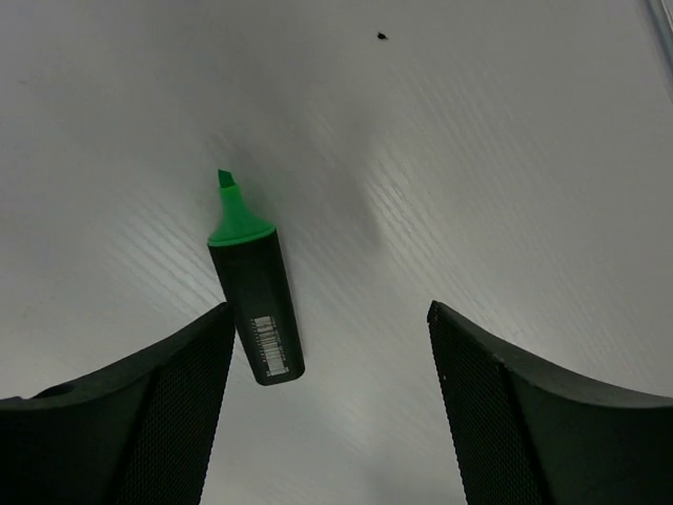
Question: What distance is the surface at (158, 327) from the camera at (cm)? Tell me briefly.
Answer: 18.6 cm.

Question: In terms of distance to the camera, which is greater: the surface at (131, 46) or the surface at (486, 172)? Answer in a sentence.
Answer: The surface at (486, 172) is the more distant one.

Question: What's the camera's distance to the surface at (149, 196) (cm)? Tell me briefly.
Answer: Around 16.4 cm.

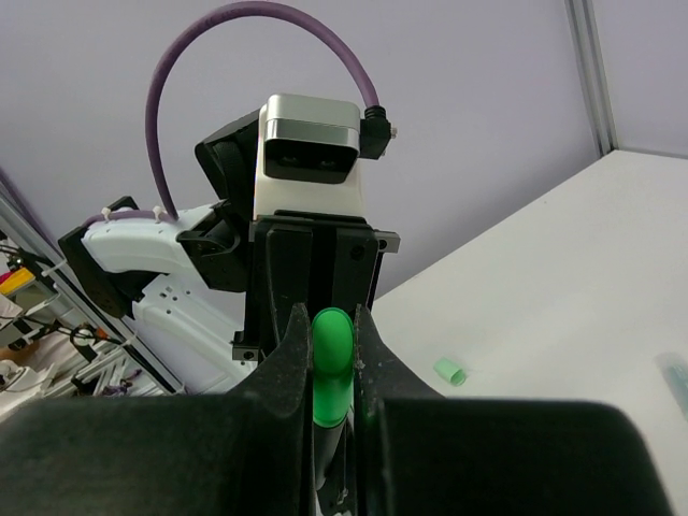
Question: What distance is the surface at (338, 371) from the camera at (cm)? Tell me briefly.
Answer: 11.3 cm.

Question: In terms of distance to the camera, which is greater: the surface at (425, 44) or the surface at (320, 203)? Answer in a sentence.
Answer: The surface at (425, 44) is the more distant one.

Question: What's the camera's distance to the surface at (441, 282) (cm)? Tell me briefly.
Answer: Around 75.5 cm.

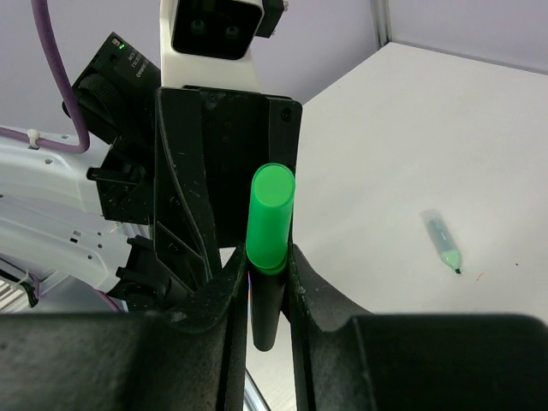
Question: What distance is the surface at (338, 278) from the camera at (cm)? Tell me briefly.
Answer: 47.7 cm.

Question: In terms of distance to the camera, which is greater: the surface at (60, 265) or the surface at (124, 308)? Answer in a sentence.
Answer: The surface at (124, 308) is the more distant one.

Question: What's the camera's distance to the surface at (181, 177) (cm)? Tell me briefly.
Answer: Around 16.4 cm.

